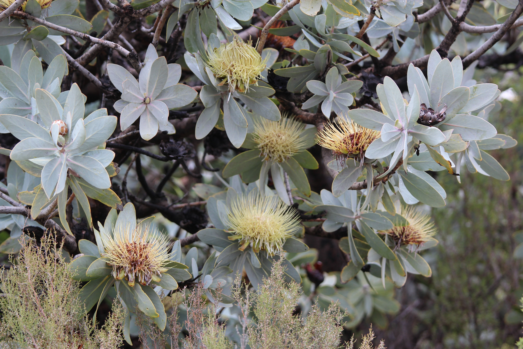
Q: width of the leaf rosette at pixel (128, 266)?
A: around 142 mm
Q: Grasp planning: width of the cream flower head at pixel (261, 222)?
A: around 77 mm
Q: The cream flower head at pixel (261, 222) — depth?
A: around 650 mm
Q: Estimate depth: the leaf rosette at pixel (128, 266).
A: around 566 mm
Q: The twig at pixel (74, 33) to the leaf rosette at pixel (128, 266), how far?
A: around 298 mm
